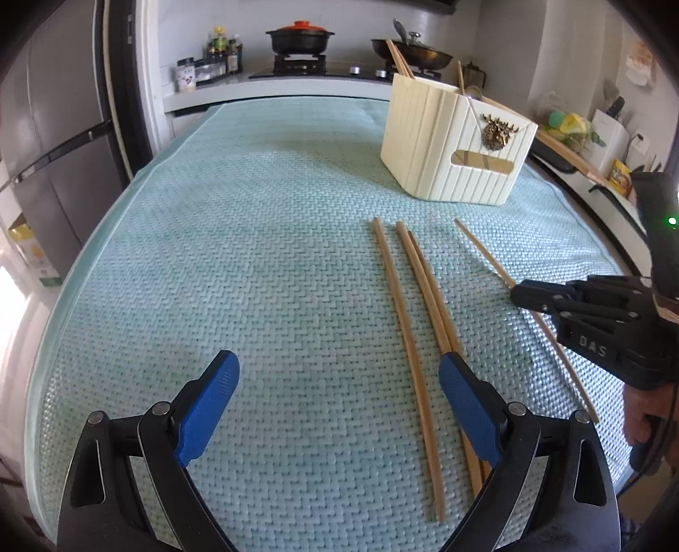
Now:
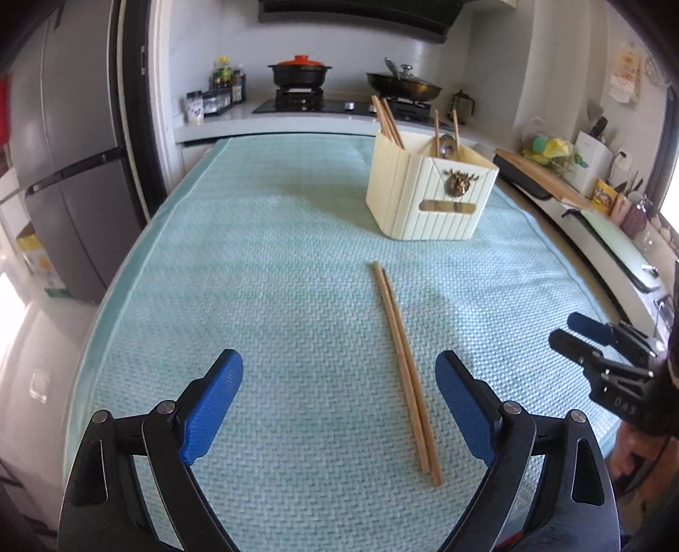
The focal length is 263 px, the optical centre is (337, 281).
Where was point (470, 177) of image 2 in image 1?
[510, 128]
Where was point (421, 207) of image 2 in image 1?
[454, 159]
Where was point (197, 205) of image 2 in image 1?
[179, 166]
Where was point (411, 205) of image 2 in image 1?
[442, 155]
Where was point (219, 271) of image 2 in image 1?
[194, 237]
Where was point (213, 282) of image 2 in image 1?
[185, 251]
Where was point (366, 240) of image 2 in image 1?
[386, 198]
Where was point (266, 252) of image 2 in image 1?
[256, 212]
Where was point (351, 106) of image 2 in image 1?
[356, 71]
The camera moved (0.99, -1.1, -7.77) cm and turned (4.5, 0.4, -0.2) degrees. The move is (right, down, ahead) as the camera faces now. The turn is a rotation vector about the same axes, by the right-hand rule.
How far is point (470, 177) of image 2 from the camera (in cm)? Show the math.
In image 1: (510, 128)
Lens distortion: too large to triangulate
Estimated depth ≈ 28.8 cm
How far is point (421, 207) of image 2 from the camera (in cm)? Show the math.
In image 1: (454, 159)
Lens distortion: too large to triangulate
Estimated depth ≈ 31.7 cm
